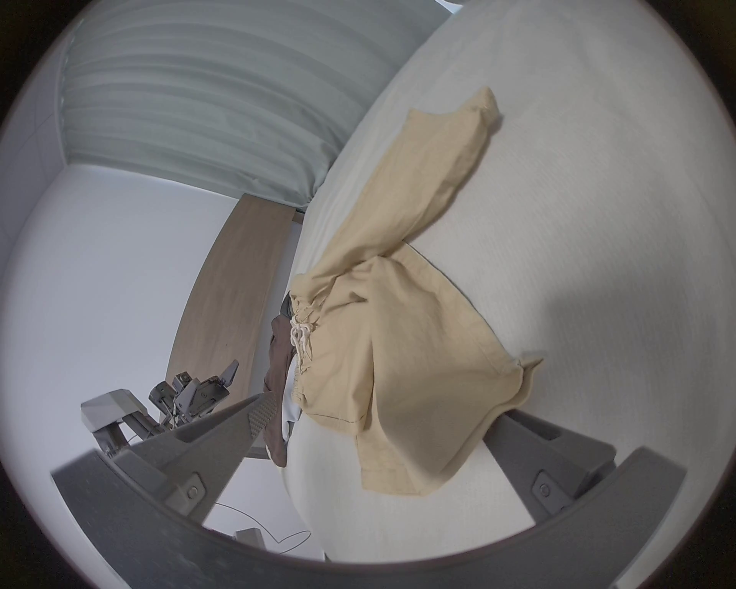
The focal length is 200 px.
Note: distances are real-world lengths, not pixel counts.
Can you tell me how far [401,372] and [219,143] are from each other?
1.493m

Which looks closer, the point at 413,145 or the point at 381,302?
the point at 381,302

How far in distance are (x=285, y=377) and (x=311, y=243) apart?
0.478 meters

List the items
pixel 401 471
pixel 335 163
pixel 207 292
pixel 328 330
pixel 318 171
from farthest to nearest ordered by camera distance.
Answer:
pixel 318 171 → pixel 335 163 → pixel 207 292 → pixel 328 330 → pixel 401 471

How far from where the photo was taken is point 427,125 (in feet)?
0.741

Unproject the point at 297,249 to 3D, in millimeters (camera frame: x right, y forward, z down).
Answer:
(-383, 1045, -253)

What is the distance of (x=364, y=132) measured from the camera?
601 mm

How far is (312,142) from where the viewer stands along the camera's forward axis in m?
0.899

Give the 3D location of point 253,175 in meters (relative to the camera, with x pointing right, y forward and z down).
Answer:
(-0.740, 1.063, -0.777)

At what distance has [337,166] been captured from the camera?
836 mm

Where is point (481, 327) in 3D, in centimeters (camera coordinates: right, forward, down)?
(7.2, 11.4, 2.0)

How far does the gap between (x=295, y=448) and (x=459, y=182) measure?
1.744ft

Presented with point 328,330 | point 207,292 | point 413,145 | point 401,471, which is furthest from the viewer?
point 207,292

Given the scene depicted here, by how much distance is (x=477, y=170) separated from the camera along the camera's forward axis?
13.7cm

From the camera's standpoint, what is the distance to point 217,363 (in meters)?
0.736

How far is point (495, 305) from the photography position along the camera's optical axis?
0.358 feet

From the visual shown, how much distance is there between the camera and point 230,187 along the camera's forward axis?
1070mm

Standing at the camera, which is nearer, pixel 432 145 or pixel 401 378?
pixel 401 378

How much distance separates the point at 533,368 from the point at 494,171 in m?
0.140

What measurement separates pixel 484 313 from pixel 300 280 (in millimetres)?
283

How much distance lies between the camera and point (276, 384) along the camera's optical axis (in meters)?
0.455

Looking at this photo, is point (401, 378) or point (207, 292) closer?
point (401, 378)

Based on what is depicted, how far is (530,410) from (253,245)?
1.283 m
